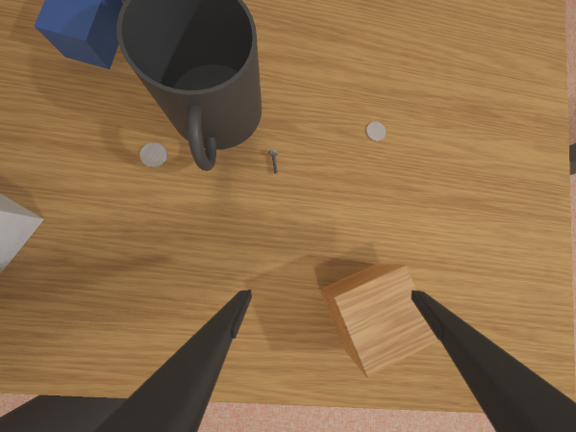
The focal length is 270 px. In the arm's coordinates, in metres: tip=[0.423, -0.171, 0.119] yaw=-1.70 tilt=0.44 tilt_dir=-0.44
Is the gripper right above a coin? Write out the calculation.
Coin: at (376, 131)
Where the gripper would land: (303, 278)
Offset right in the image ≈ 0.078 m
Offset up in the image ≈ 0.157 m
Image right, in the arm's axes = (cos(yaw), sin(yaw)) = (cos(-1.70), sin(-1.70)) = (-0.129, -0.992)
Image up, in the arm's axes = (-sin(yaw), cos(yaw)) = (0.992, -0.129)
Move = offset right * image right + offset up * image up = 0.078 * (-0.129, -0.992) + 0.157 * (0.992, -0.129) = (0.146, -0.098) m
Target = tip + move = (0.423, -0.171) + (0.146, -0.098) = (0.569, -0.269) m
Distance to move = sqrt(0.146^2 + (-0.098)^2) = 0.176 m
Lined up (within 0.02 m)? 0.176 >= 0.02, so no
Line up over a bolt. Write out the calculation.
Bolt: at (274, 155)
Where the gripper would land: (303, 278)
Offset right in the image ≈ -0.030 m
Offset up in the image ≈ 0.122 m
Image right, in the arm's axes = (cos(yaw), sin(yaw)) = (cos(-1.70), sin(-1.70)) = (-0.129, -0.992)
Image up, in the arm's axes = (-sin(yaw), cos(yaw)) = (0.992, -0.129)
Move = offset right * image right + offset up * image up = -0.030 * (-0.129, -0.992) + 0.122 * (0.992, -0.129) = (0.125, 0.014) m
Target = tip + move = (0.423, -0.171) + (0.125, 0.014) = (0.548, -0.157) m
Distance to move = sqrt(0.125^2 + 0.014^2) = 0.126 m
Lined up to begin with (within 0.02 m)? 0.126 >= 0.02, so no
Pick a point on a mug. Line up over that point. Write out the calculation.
Mug: at (196, 62)
Where the gripper would land: (303, 278)
Offset right in the image ≈ -0.108 m
Offset up in the image ≈ 0.212 m
Image right, in the arm's axes = (cos(yaw), sin(yaw)) = (cos(-1.70), sin(-1.70)) = (-0.129, -0.992)
Image up, in the arm's axes = (-sin(yaw), cos(yaw)) = (0.992, -0.129)
Move = offset right * image right + offset up * image up = -0.108 * (-0.129, -0.992) + 0.212 * (0.992, -0.129) = (0.224, 0.080) m
Target = tip + move = (0.423, -0.171) + (0.224, 0.080) = (0.647, -0.091) m
Distance to move = sqrt(0.224^2 + 0.080^2) = 0.238 m
Lined up to begin with (within 0.02 m)? 0.238 >= 0.02, so no
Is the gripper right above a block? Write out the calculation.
Block: at (377, 317)
Where the gripper would land: (303, 278)
Offset right in the image ≈ 0.050 m
Offset up in the image ≈ -0.025 m
Image right, in the arm's axes = (cos(yaw), sin(yaw)) = (cos(-1.70), sin(-1.70)) = (-0.129, -0.992)
Image up, in the arm's axes = (-sin(yaw), cos(yaw)) = (0.992, -0.129)
Move = offset right * image right + offset up * image up = 0.050 * (-0.129, -0.992) + (-0.025) * (0.992, -0.129) = (-0.031, -0.046) m
Target = tip + move = (0.423, -0.171) + (-0.031, -0.046) = (0.392, -0.217) m
Distance to move = sqrt((-0.031)^2 + (-0.046)^2) = 0.055 m
Lined up (within 0.02 m)? 0.055 >= 0.02, so no
